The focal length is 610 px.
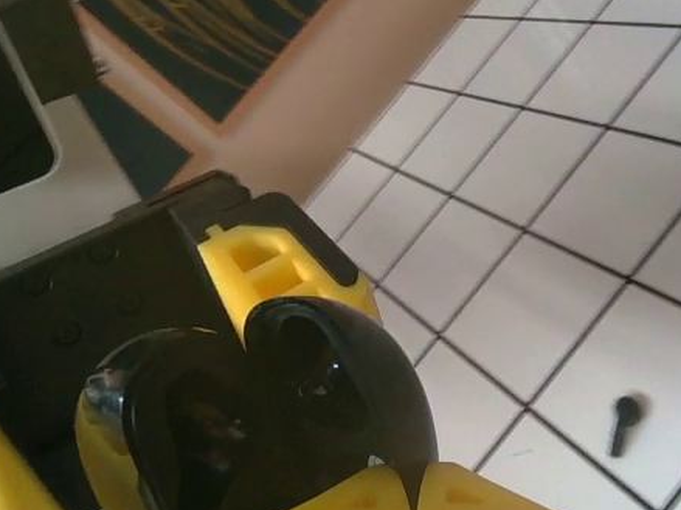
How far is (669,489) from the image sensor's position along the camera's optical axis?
10.94 inches

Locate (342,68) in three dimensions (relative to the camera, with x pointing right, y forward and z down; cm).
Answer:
(0.3, 73.5, -22.0)

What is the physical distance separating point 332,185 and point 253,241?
547mm

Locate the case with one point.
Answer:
[278, 411]

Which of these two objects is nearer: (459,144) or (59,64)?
(59,64)

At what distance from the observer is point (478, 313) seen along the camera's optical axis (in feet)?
1.406

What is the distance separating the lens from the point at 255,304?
13.0cm

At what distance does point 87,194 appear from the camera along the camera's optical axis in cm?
16.6

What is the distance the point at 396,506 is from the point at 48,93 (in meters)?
0.119

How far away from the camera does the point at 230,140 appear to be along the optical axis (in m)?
0.715

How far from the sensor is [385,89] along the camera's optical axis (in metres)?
0.763

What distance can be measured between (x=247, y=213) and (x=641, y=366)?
0.867 ft

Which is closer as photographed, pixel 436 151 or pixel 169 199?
pixel 169 199

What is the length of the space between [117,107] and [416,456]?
647mm

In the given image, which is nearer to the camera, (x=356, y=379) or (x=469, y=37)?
(x=356, y=379)

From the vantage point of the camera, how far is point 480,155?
534mm

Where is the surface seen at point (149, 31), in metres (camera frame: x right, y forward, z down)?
(-0.193, 0.651, -0.227)

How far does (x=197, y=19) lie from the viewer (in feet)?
2.177
